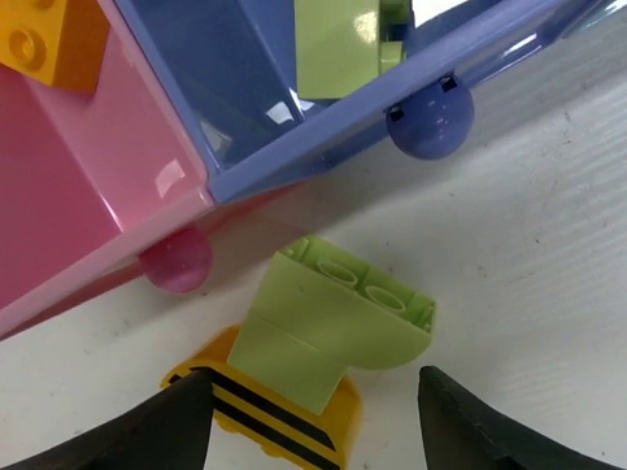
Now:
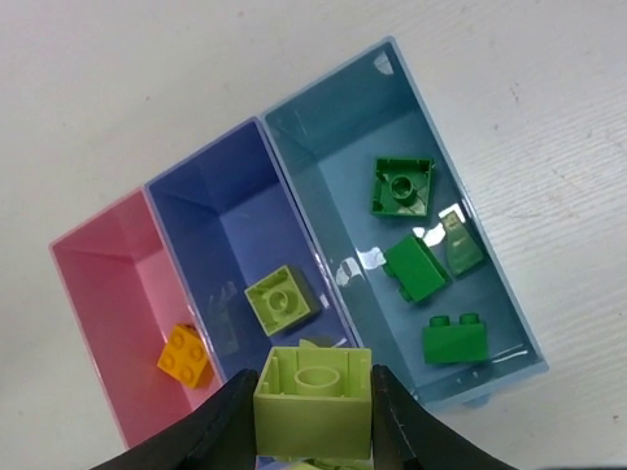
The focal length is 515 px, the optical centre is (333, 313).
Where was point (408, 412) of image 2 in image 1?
on the gripper
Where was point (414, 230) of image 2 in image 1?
out of view
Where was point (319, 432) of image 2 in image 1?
moved
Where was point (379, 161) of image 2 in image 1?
out of view
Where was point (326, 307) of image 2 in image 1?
out of view
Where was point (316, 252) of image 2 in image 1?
out of view
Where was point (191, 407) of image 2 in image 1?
[69, 147]
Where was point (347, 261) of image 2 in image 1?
out of view
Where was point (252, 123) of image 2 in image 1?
out of view
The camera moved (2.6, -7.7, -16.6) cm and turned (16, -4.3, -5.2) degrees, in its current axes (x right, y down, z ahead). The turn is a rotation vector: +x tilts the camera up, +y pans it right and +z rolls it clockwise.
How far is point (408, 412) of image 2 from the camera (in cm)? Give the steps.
Same point in image 1: it moves with the camera, so can't triangulate
Depth ~ 10.5 cm
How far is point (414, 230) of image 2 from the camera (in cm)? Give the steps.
Same point in image 1: out of view, so can't triangulate
Depth ~ 30.0 cm
